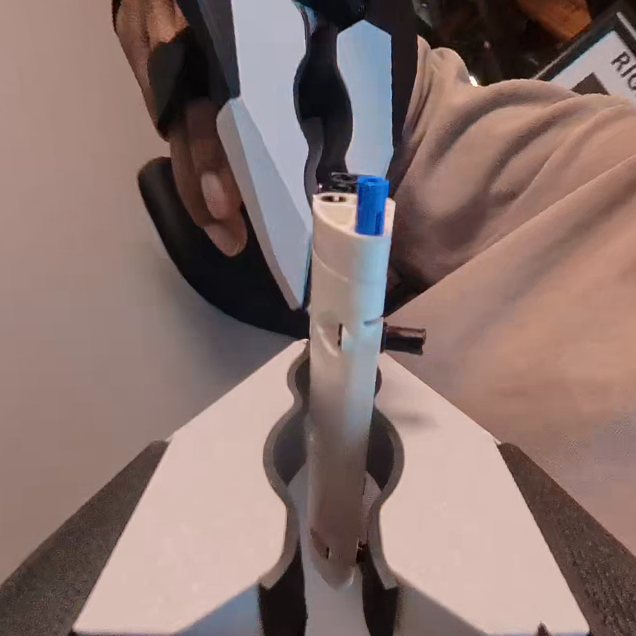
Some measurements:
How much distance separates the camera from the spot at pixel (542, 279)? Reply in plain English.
The distance from the camera to the spot at pixel (542, 279) is 31.0 cm.
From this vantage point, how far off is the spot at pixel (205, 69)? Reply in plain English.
The estimated depth of the spot at pixel (205, 69) from the camera is 18.1 cm.
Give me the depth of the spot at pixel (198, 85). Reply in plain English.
The scene depth at the spot at pixel (198, 85) is 18.4 cm.
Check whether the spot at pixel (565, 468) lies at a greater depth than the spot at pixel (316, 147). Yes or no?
Yes
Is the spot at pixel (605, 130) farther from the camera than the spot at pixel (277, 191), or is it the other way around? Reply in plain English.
When the spot at pixel (605, 130) and the spot at pixel (277, 191) are compared by camera distance, the farther is the spot at pixel (605, 130).
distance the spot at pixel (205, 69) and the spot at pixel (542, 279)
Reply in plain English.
The vector from the spot at pixel (205, 69) to the spot at pixel (542, 279) has a length of 22.1 cm.
